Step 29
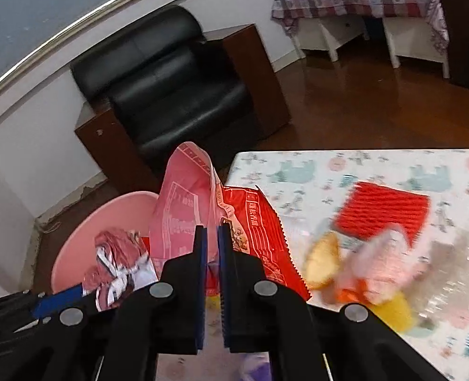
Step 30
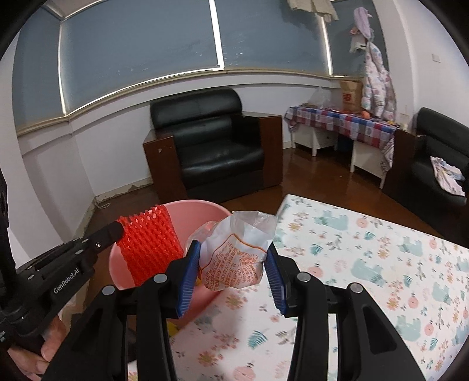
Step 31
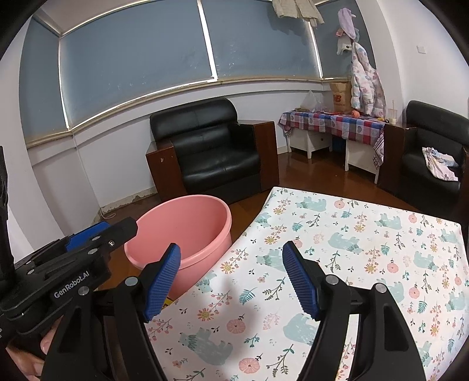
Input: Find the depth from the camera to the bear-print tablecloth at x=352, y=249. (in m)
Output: around 0.25 metres
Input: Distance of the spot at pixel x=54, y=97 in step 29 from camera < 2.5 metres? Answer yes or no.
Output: yes
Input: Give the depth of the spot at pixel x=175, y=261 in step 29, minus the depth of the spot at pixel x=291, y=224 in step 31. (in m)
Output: -0.23 metres
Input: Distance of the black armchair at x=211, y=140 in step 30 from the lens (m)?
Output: around 1.42 metres
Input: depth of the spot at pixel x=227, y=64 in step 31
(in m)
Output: around 1.49 metres
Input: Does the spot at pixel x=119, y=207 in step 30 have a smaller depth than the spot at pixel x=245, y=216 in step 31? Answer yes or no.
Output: no
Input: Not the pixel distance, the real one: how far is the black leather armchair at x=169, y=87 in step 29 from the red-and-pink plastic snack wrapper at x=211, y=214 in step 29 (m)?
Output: around 1.49 metres
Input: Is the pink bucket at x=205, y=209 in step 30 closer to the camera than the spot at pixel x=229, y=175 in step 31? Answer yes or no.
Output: yes
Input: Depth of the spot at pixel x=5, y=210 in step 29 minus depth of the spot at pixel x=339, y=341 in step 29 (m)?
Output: around 1.35 metres
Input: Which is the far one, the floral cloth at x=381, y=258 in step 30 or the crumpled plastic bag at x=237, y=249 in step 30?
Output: the floral cloth
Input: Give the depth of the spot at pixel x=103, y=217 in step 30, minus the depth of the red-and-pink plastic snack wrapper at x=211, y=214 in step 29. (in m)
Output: 1.16 metres
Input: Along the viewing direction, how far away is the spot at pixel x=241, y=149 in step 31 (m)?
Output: around 1.36 metres
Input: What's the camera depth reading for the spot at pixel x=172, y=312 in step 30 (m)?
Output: around 0.06 metres
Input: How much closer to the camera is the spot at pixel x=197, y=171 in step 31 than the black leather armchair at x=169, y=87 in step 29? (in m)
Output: 0.33 metres
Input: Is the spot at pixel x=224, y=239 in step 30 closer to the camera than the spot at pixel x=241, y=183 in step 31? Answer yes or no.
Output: yes
